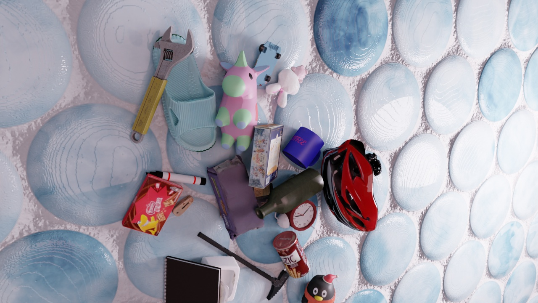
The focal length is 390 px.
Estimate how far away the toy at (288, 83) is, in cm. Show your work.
Opposite edges: (306, 70), (276, 102)
Actual size ≈ 11.2 cm
Size in pixels = √((306 - 276)² + (102 - 70)²) = 44 px
Distance = focal length × actual size / size in pixels = 390 × 11.2 / 44 = 99.3 cm
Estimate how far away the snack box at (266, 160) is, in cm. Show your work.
Opposite edges: (269, 124), (261, 188)
Actual size ≈ 16.2 cm
Size in pixels = √((269 - 261)² + (188 - 124)²) = 64 px
Distance = focal length × actual size / size in pixels = 390 × 16.2 / 64 = 98.7 cm
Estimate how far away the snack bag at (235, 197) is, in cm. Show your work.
Opposite edges: (222, 162), (247, 231)
Actual size ≈ 18.4 cm
Size in pixels = √((247 - 222)² + (231 - 162)²) = 73 px
Distance = focal length × actual size / size in pixels = 390 × 18.4 / 73 = 98.3 cm
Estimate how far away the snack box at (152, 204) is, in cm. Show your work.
Opposite edges: (166, 180), (138, 231)
Actual size ≈ 13.4 cm
Size in pixels = √((166 - 138)² + (231 - 180)²) = 58 px
Distance = focal length × actual size / size in pixels = 390 × 13.4 / 58 = 90.1 cm
